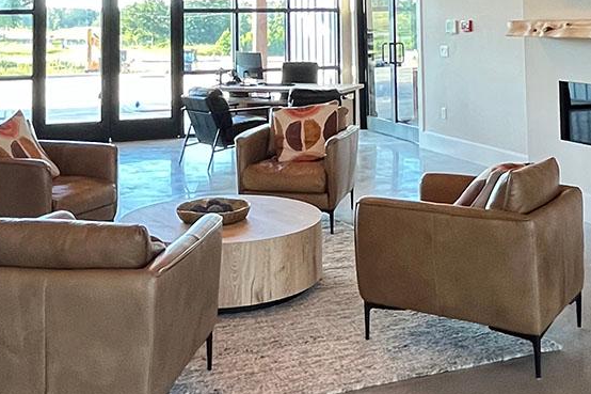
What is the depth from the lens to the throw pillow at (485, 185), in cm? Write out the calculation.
Opposite edges: (454, 203), (526, 164)
Real span parallel to the image plane: about 37.0 cm
Apparent span = sqrt((526 - 454)^2 + (203 - 164)^2) = 82 px
Focal length: about 720 px
Depth = focal length * real span / apparent span = 720 * 37.0 / 82 = 324.9 cm
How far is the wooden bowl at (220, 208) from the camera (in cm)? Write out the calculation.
Opposite edges: (176, 209), (249, 211)
Real span parallel to the image plane: about 38.7 cm
Apparent span = sqrt((249 - 176)^2 + (211 - 209)^2) = 73 px
Depth = focal length * real span / apparent span = 720 * 38.7 / 73 = 381.7 cm
